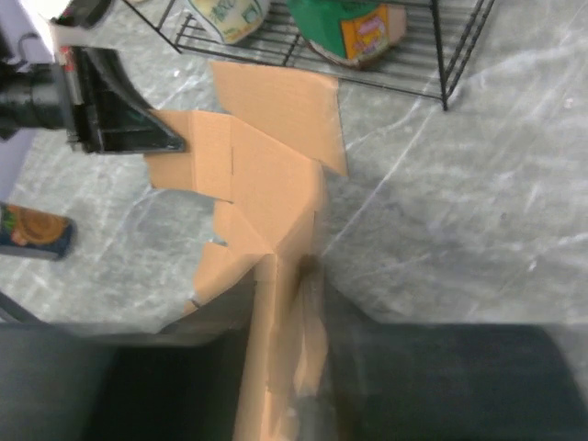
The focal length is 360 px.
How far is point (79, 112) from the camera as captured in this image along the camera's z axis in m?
0.34

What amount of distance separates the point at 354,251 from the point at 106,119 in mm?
282

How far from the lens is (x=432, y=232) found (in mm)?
346

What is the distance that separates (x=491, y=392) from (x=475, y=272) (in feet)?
1.07

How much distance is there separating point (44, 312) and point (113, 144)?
0.36m

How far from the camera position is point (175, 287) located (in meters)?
0.46

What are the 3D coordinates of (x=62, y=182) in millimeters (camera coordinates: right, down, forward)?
(-413, -62, 621)

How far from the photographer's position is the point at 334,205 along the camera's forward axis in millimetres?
395

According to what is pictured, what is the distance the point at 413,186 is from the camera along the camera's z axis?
0.36 m

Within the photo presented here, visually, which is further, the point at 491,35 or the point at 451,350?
the point at 491,35

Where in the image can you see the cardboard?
[266,184]

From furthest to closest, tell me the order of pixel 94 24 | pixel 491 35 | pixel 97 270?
1. pixel 94 24
2. pixel 97 270
3. pixel 491 35

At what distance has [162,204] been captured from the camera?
0.51m

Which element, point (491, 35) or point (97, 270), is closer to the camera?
point (491, 35)

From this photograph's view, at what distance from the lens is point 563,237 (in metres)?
0.30

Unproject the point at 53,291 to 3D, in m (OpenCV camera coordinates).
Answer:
(-0.388, 0.115, 0.562)

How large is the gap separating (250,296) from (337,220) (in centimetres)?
29.8

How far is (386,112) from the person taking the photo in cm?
39.6
